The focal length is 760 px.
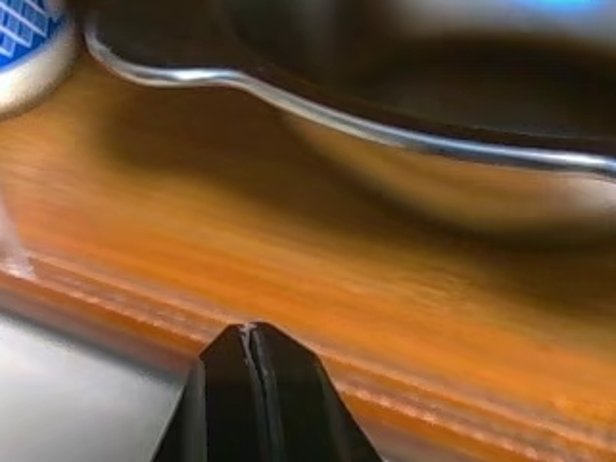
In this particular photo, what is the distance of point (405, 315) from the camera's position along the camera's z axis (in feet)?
0.47

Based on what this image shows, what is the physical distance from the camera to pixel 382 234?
0.520ft

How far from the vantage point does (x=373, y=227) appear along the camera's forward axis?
16.0cm

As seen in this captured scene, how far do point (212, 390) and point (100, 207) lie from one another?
4.03 inches

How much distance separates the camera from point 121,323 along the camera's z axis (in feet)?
0.44

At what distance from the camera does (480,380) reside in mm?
135

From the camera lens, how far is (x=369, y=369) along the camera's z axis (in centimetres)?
13.5

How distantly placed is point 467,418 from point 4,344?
10.0cm

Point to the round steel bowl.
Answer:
[505, 41]

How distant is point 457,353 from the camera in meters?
0.14

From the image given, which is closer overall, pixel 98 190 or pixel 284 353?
pixel 284 353

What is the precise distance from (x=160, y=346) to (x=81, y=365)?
32 millimetres

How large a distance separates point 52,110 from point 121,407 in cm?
9.6

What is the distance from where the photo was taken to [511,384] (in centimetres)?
13.7

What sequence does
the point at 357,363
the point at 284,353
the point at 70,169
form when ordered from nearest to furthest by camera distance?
1. the point at 284,353
2. the point at 357,363
3. the point at 70,169

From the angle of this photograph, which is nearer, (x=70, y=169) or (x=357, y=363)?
(x=357, y=363)

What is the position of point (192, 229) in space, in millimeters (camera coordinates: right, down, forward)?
(-26, 0, 172)

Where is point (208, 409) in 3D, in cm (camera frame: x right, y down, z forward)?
(-1.1, 2.0, 8.4)
